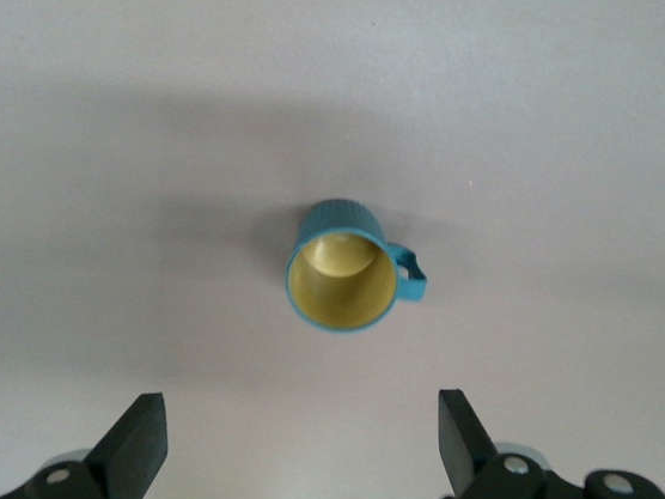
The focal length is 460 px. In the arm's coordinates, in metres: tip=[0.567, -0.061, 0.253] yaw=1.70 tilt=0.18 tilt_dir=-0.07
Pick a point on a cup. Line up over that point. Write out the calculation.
Cup: pixel (345, 279)
Going straight down, the gripper lands at: (328, 215)
Error right in the image: about 0.015 m
Error up in the image: about -0.056 m
Image right, in the arm's axes = (cos(yaw), sin(yaw)) = (cos(1.70), sin(1.70)) = (-0.129, 0.992)
Image up, in the arm's axes = (-sin(yaw), cos(yaw)) = (-0.992, -0.129)
Move = error right * image right + error up * image up = 0.015 * (-0.129, 0.992) + (-0.056) * (-0.992, -0.129) = (0.054, 0.022) m
Target = tip + move = (0.567, -0.061) + (0.054, 0.022) = (0.621, -0.039) m
Length of the move = sqrt(0.054^2 + 0.022^2) = 0.058 m
Already lined up (within 0.02 m)? 0.058 >= 0.02, so no
